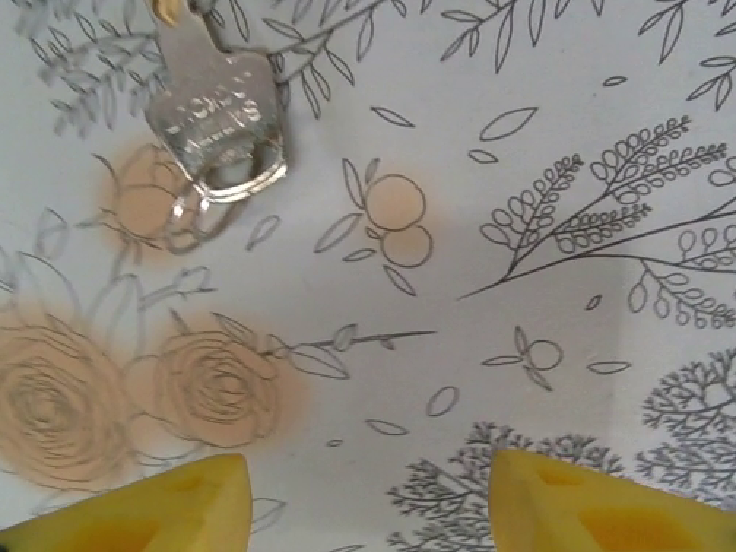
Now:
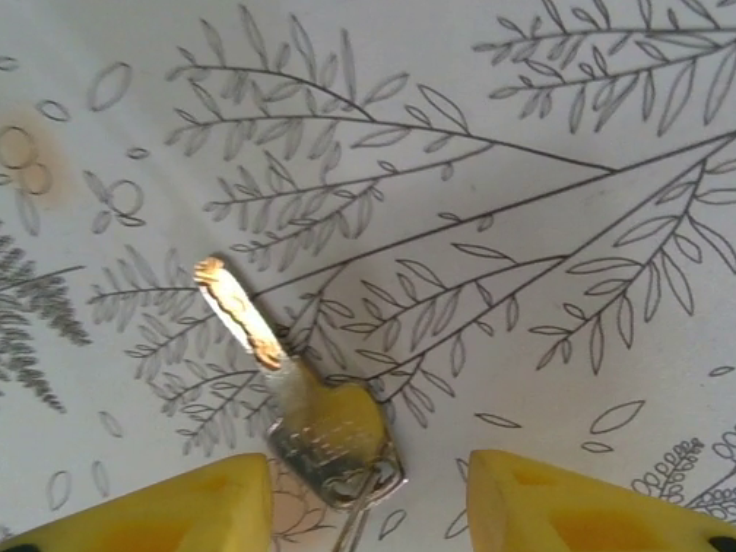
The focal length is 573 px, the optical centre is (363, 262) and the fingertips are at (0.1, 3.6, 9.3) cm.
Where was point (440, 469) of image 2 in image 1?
[323, 169]
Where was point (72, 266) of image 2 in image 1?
out of view
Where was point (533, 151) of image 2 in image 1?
out of view
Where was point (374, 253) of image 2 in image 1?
out of view
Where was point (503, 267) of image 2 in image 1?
out of view
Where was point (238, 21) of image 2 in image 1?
out of view
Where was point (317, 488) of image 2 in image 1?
[192, 172]
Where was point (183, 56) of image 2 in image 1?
out of view
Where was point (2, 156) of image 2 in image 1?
out of view
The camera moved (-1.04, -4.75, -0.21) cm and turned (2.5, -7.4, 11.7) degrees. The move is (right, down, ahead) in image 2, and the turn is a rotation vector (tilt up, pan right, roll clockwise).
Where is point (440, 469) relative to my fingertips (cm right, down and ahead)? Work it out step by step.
Match in image 1: (323, 169)
Lens distortion: small
Corrected for the turn = (323, 169) rotated by (-2.5, 7.4, -11.7) degrees = (381, 197)
Disparity in y = 197 - 469 = -272 px
Pixels from centre = 197 - 262 = -65 px
Depth = (focal length * move down - pixels from centre * move ahead) / disparity = (573 * (-4.75) - (-65) * (-0.21)) / (-272) = (-2721.75 - 13.65) / (-272) = -2735.4 / (-272) = 10.1 cm
Right of the camera = (x - centre x) * depth / focal length = (440 - 363) * 10.1 / 573 = 1.4 cm
Down from the camera = (y - centre y) * depth / focal length = (469 - 262) * 10.1 / 573 = 3.6 cm
From the fingertips = (right, down, depth) - fingertips = (1.4, 3.6, 10.1) - (0.1, 3.6, 9.3) = (1.3, 0.0, 0.8) cm
Would closing now pinch that exact spot? maybe
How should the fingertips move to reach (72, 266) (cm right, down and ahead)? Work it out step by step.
Match in image 1: out of view, so can't triangulate
Estimated depth ≈ 10.9 cm
Right of the camera = (x - centre x) * depth / focal length = (72 - 363) * 10.9 / 573 = -5.5 cm
Down from the camera = (y - centre y) * depth / focal length = (266 - 262) * 10.9 / 573 = 0.1 cm
From the fingertips = (right, down, depth) - fingertips = (-5.5, 0.1, 10.9) - (0.1, 3.6, 9.3) = (-5.6, -3.5, 1.6) cm
Would closing now pinch that exact spot? no
